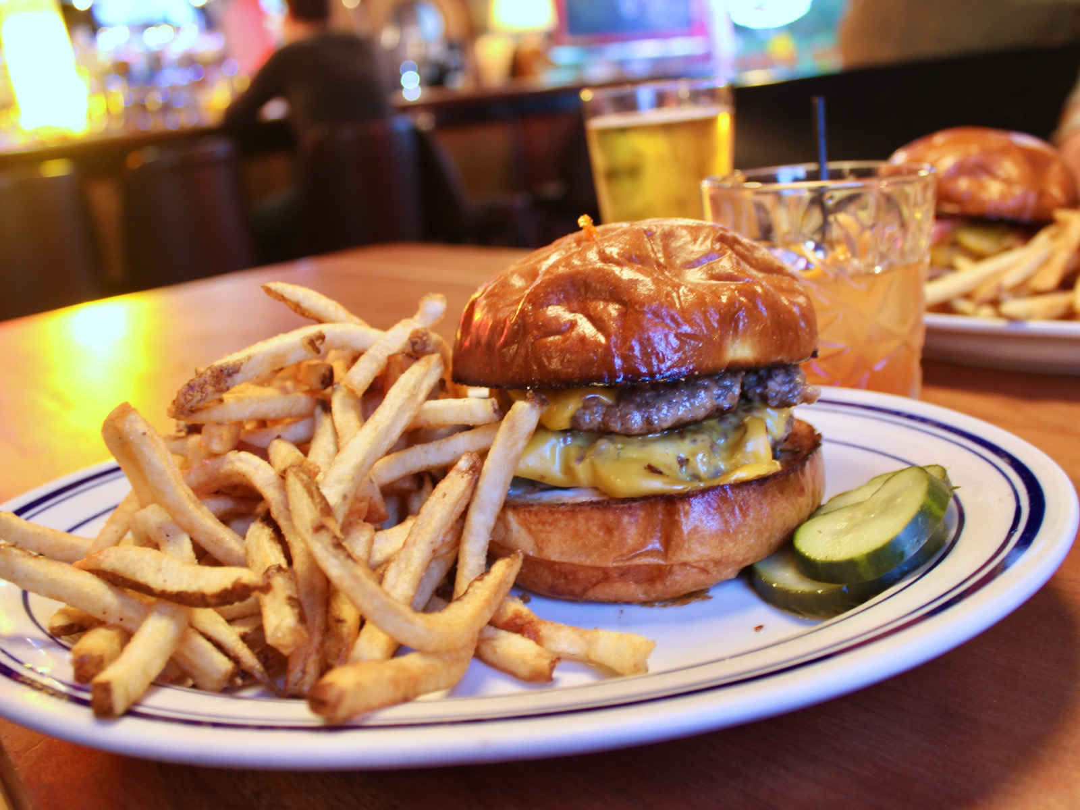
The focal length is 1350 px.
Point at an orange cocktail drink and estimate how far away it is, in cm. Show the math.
Pixel: (845, 259)
Edges: (788, 167), (921, 387)
Apparent span = √((921 − 788)² + (387 − 167)²) = 257 px
Actual span ≈ 10.1 cm
Distance from the camera = focal length × actual span / apparent span = 1350 × 10.1 / 257 = 53.1 cm
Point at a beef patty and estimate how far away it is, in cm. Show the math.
Pixel: (691, 399)
Edges: (570, 421), (817, 389)
Apparent span = √((817 − 570)² + (421 − 389)²) = 249 px
Actual span ≈ 7.6 cm
Distance from the camera = focal length × actual span / apparent span = 1350 × 7.6 / 249 = 41.2 cm
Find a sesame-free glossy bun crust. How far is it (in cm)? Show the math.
Pixel: (635, 310)
Edges: (460, 327), (807, 294)
Apparent span = √((807 − 460)² + (327 − 294)²) = 349 px
Actual span ≈ 10.5 cm
Distance from the camera = focal length × actual span / apparent span = 1350 × 10.5 / 349 = 40.6 cm
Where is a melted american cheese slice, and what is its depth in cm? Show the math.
Pixel: (658, 453)
Edges: (518, 469), (781, 435)
Apparent span = √((781 − 518)² + (469 − 435)²) = 265 px
Actual span ≈ 8.2 cm
Distance from the camera = focal length × actual span / apparent span = 1350 × 8.2 / 265 = 41.8 cm
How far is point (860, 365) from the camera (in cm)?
55.0
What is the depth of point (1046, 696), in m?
0.331
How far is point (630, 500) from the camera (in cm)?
41.1
